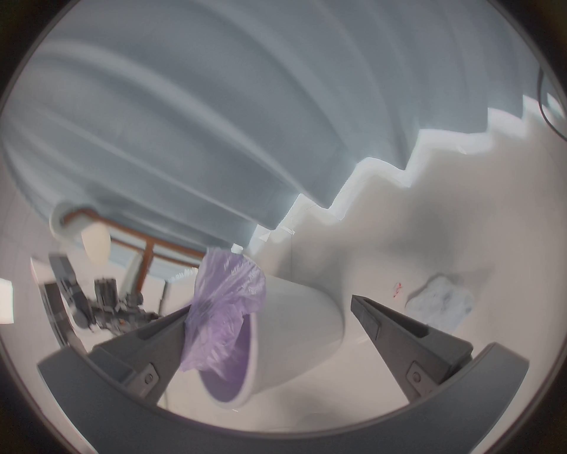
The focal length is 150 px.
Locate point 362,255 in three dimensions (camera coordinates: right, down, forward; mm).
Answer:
(178, 62, 314)

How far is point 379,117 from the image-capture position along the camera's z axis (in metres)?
0.216

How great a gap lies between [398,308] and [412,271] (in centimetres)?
7.1

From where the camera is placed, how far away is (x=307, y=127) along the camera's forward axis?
27.6 cm

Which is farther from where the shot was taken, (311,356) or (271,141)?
(271,141)

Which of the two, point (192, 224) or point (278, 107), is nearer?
point (278, 107)

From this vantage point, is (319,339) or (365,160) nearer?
(319,339)

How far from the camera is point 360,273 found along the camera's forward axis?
0.300 m

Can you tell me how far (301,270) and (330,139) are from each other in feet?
1.140

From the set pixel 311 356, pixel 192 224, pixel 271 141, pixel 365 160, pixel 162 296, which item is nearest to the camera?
pixel 311 356

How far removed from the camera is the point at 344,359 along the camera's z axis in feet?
0.753

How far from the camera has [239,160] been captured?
15.01 inches

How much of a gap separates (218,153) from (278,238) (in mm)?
326

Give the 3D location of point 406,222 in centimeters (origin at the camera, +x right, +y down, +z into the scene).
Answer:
(25.4, -1.0, 26.0)

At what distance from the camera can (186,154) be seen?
320 millimetres

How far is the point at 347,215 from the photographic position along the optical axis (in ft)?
1.260

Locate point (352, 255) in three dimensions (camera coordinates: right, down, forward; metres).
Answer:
(0.163, 0.064, 0.332)

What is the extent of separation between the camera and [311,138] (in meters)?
0.291

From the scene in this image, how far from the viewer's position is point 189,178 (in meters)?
0.349

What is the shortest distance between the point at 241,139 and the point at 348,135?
0.242 metres

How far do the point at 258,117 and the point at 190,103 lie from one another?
0.393ft

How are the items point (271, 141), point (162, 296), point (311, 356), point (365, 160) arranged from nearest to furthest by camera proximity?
point (311, 356) < point (271, 141) < point (365, 160) < point (162, 296)

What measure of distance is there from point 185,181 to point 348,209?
0.436m
